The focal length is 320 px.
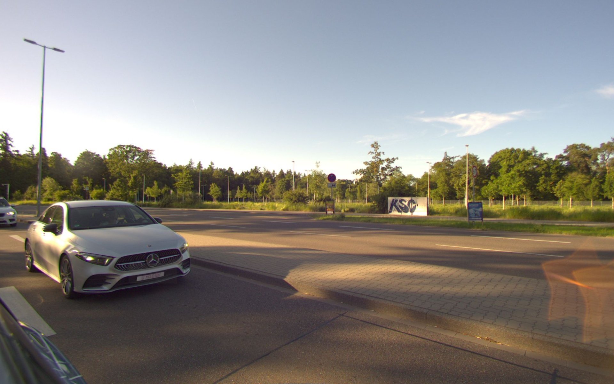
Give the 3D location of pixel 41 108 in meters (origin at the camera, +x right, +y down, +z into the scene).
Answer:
(-18.79, -5.74, 22.97)

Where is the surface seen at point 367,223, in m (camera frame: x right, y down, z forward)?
(3.84, 1.87, 18.63)

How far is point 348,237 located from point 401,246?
2.70 m

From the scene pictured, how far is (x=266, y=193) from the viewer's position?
209 feet

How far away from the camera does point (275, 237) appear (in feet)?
38.2

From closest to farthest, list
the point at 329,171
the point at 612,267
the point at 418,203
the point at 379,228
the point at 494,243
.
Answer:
the point at 612,267 → the point at 494,243 → the point at 379,228 → the point at 329,171 → the point at 418,203

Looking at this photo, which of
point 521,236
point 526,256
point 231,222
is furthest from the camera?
point 231,222

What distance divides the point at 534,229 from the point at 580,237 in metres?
2.06

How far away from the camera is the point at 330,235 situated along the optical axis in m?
12.3

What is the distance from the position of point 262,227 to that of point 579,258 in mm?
12124

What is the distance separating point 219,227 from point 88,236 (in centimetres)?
1108

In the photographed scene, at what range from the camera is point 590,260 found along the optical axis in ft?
23.1

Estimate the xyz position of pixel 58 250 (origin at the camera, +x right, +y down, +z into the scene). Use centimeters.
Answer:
(-386, 91, 506)

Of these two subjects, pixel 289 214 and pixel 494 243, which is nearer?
pixel 494 243

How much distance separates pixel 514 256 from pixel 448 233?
5.48m

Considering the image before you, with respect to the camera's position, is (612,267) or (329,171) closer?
(612,267)

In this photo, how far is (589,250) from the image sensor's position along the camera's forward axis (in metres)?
8.49

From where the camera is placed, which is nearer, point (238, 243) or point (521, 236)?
point (238, 243)

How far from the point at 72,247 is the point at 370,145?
2613 centimetres

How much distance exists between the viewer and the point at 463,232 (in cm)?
1331

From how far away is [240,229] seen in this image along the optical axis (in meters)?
14.8

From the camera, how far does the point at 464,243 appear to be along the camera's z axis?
9.83 m

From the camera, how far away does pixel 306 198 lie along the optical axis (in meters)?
34.6
